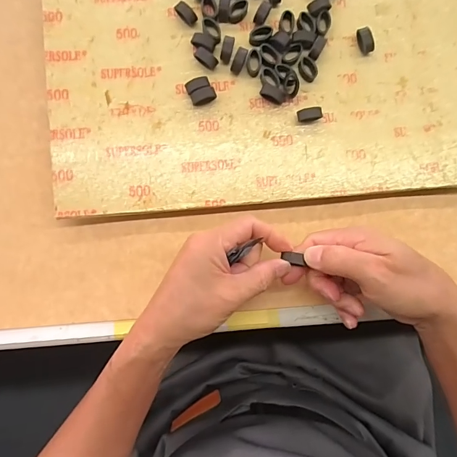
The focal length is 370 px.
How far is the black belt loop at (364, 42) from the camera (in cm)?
34.3
